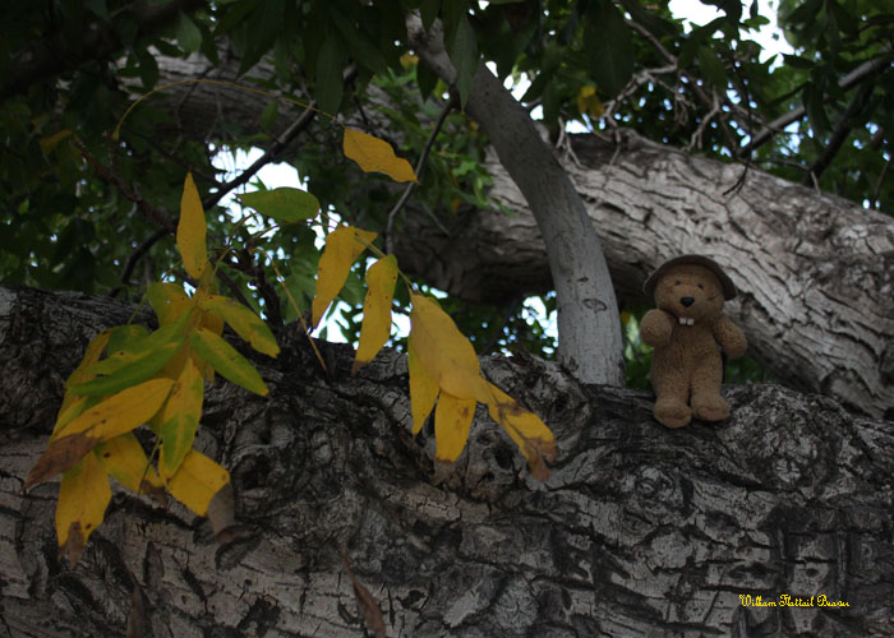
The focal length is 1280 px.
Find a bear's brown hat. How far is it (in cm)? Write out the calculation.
Pixel: (696, 262)
Edge pixels: (651, 273), (732, 281)
Size in pixels = √((732 - 651)² + (281 - 273)²) = 81 px
Real size ≈ 5.8 cm
Depth = focal length · real size / size in pixels = 1280 · 5.8 / 81 = 91.7 cm
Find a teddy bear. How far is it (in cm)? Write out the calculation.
Pixel: (690, 338)
Edge pixels: (687, 422), (690, 255)
Size in pixels = √((690 - 687)² + (422 - 255)²) = 167 px
Real size ≈ 11.6 cm
Depth = focal length · real size / size in pixels = 1280 · 11.6 / 167 = 88.9 cm
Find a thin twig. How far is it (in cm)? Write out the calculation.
Pixel: (418, 171)
Edge pixels: (385, 249), (452, 93)
Size in pixels = √((452 - 385)² + (249 - 93)²) = 170 px
Real size ≈ 15.6 cm
Depth = focal length · real size / size in pixels = 1280 · 15.6 / 170 = 117.5 cm
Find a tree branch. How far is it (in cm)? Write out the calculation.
Pixel: (549, 213)
Edge pixels: (437, 22), (623, 382)
Size in pixels = √((623 - 437)² + (382 - 22)²) = 405 px
Real size ≈ 34.7 cm
Depth = focal length · real size / size in pixels = 1280 · 34.7 / 405 = 109.7 cm
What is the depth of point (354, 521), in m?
0.788
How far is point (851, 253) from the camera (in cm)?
118.2
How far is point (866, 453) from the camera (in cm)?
84.3
